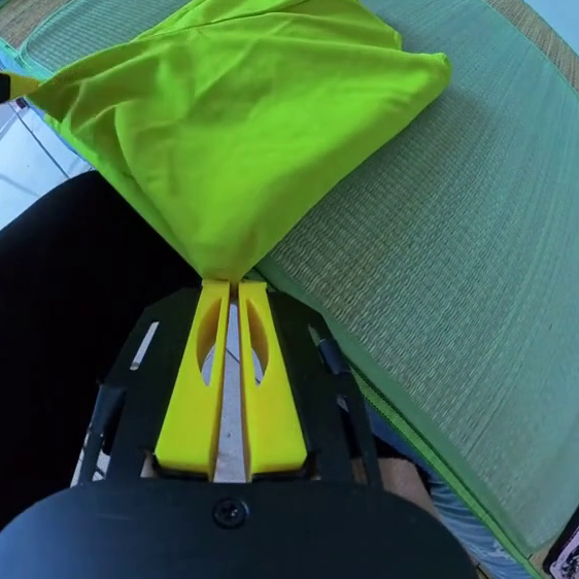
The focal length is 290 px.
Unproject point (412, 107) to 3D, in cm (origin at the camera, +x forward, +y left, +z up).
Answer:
(36.3, -19.0, 26.0)

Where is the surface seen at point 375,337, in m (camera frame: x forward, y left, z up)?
(0.323, -0.098, -0.053)

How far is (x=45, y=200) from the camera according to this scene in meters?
0.272

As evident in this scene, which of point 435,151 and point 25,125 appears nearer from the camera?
point 435,151

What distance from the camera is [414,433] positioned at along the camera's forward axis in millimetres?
317

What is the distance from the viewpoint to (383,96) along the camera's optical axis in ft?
1.124

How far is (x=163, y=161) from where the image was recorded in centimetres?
28.5

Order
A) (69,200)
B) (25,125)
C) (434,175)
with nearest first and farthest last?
1. (69,200)
2. (434,175)
3. (25,125)

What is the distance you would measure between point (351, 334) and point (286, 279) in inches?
3.69

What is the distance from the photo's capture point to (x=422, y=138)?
384 mm

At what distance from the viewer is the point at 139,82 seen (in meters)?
0.301

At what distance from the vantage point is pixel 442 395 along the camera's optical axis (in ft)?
1.072

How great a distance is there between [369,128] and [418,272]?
188mm

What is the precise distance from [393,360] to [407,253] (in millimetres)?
127

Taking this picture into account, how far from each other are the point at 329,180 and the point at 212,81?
19.7 centimetres

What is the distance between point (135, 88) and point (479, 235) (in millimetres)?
516

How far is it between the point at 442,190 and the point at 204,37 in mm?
404

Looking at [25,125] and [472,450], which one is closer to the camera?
[472,450]

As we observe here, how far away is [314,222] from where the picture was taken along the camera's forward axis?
335mm

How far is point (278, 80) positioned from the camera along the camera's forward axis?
0.327 m

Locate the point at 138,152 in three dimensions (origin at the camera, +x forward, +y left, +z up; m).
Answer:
(0.281, 0.168, 0.160)

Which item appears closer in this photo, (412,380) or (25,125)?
(412,380)

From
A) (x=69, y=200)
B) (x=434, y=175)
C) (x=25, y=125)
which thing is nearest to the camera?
(x=69, y=200)
